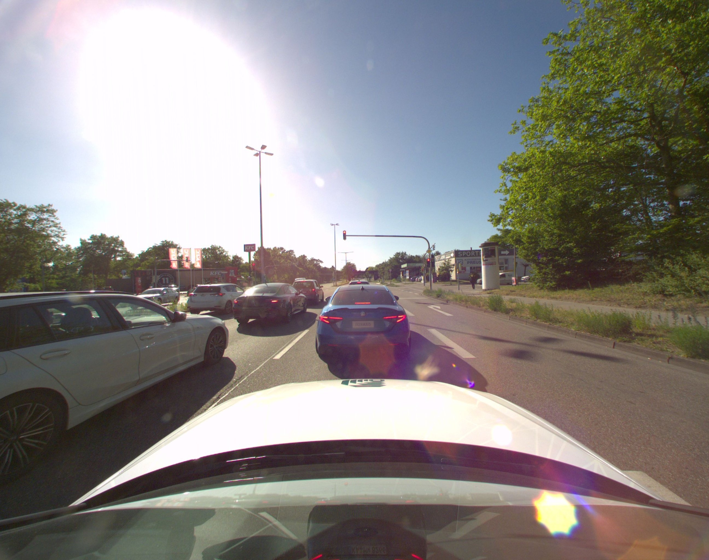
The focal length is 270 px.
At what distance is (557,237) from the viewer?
13828mm

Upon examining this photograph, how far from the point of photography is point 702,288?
27.1ft

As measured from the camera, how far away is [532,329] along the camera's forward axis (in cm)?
780

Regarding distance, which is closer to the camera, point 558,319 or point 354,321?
point 354,321

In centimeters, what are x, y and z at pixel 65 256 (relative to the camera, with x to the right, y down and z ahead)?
(-2487, -183, 2242)

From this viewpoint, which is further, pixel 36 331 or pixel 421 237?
pixel 421 237

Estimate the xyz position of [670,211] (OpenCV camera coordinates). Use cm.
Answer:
(1379, -294, 1175)

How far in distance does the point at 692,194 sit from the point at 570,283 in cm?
555

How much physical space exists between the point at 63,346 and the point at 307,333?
17.4 feet

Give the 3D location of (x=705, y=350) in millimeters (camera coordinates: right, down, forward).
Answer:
(5823, 1192, 4458)

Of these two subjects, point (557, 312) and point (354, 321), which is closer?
point (354, 321)

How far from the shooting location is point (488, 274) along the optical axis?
22287 mm

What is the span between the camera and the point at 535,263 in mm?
16087

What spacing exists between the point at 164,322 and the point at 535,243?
17.9 metres

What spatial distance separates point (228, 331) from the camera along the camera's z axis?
536 centimetres

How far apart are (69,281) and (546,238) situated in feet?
375

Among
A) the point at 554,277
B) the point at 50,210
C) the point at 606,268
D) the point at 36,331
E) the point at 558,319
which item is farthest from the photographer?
the point at 50,210

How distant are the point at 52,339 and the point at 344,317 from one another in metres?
3.41

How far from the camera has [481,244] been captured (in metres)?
22.8

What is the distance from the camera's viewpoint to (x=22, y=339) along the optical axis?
2.30m

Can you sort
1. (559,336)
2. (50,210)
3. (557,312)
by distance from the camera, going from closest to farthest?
(559,336) → (557,312) → (50,210)

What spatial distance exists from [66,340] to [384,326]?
3.94 m

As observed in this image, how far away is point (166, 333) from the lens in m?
3.70
